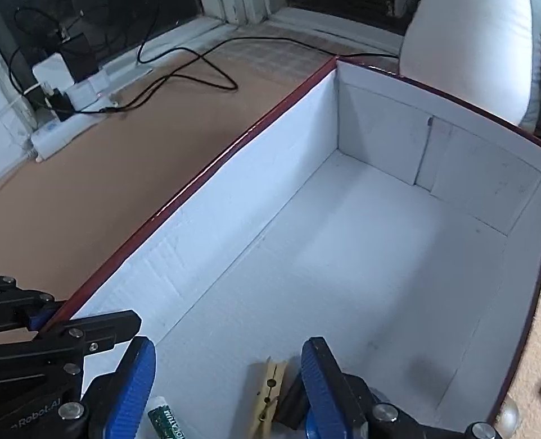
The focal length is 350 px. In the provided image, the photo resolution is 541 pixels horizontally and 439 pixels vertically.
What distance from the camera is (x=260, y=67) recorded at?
46.4 centimetres

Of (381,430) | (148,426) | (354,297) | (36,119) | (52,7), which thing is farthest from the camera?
(36,119)

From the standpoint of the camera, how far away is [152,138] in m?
0.384

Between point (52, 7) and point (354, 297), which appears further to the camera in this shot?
point (52, 7)

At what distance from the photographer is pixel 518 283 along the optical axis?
23.0 cm

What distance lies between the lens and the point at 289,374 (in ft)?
0.695

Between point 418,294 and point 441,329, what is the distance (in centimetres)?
3.2

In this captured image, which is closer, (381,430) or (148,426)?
(381,430)

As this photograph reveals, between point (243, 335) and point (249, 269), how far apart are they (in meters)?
0.053

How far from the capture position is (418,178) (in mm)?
294

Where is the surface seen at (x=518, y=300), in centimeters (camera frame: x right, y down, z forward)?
(20.4, 5.7, 22.3)

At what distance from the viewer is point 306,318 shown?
0.236 m

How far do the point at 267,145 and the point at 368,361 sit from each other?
0.159 metres

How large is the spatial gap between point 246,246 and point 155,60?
41.1 cm

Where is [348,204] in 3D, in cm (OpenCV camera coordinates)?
(6.7, -1.4, 29.4)

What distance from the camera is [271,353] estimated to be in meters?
0.222

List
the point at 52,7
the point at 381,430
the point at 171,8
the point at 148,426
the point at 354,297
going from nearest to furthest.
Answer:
the point at 381,430 < the point at 148,426 < the point at 354,297 < the point at 52,7 < the point at 171,8

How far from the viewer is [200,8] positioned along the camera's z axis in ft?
1.879

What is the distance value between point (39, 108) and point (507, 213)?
58.2cm

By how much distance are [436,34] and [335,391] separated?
1.181ft

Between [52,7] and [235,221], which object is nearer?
[235,221]

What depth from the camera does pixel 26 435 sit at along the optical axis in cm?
5.5

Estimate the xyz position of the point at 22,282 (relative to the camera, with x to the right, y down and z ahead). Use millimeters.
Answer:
(-244, 58, 276)
